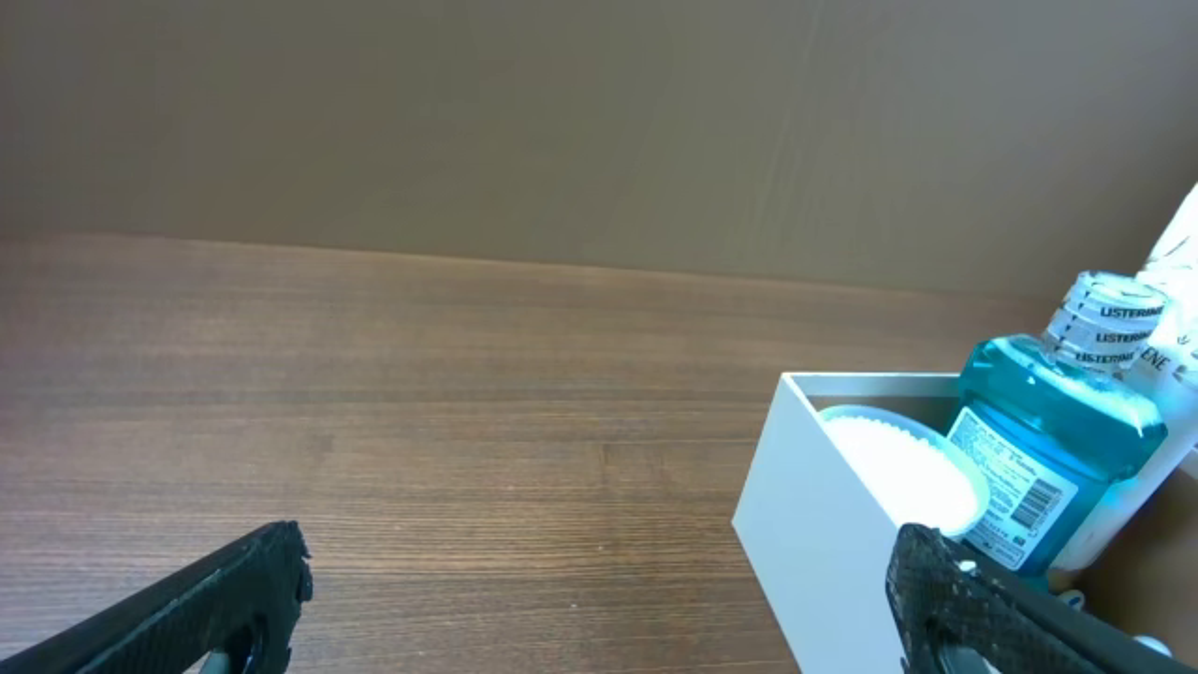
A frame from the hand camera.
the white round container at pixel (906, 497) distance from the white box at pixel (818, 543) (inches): 1.7
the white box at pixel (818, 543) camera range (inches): 10.1
